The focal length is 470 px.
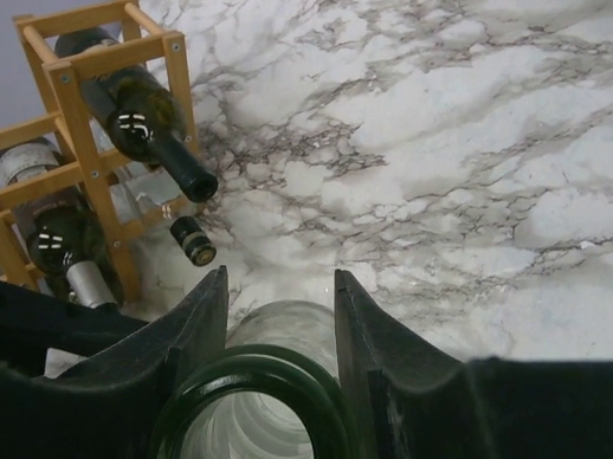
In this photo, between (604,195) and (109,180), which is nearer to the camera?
(604,195)

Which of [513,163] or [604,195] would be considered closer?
[604,195]

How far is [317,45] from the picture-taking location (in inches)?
21.64

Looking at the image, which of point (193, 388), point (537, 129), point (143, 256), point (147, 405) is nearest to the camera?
point (147, 405)

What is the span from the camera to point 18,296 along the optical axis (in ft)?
0.70

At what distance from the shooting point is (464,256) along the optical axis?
406 millimetres

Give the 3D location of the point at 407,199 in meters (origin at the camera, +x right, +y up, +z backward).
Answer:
(0.097, 0.029, -0.446)

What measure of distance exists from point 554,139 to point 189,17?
0.56 m

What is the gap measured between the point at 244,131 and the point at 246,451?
50.3 cm

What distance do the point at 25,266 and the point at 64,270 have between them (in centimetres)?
6.5

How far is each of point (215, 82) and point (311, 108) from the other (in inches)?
6.97

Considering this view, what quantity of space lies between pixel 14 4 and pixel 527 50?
2.440 feet

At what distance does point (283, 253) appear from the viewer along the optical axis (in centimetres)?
51.1

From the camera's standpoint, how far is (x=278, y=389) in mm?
102

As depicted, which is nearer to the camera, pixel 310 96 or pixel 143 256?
pixel 310 96

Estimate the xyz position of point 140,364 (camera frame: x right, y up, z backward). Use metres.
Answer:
(-0.028, -0.023, -0.078)

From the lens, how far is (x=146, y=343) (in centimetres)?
8.8

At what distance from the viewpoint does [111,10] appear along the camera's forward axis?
0.48 m

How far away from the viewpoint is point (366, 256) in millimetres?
457

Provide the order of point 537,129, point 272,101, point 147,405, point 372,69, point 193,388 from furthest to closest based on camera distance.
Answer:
point 272,101 > point 372,69 > point 537,129 > point 193,388 > point 147,405

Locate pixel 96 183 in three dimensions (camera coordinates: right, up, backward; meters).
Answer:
(-0.215, 0.047, -0.470)

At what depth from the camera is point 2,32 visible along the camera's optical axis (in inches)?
27.47

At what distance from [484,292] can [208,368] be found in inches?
13.33
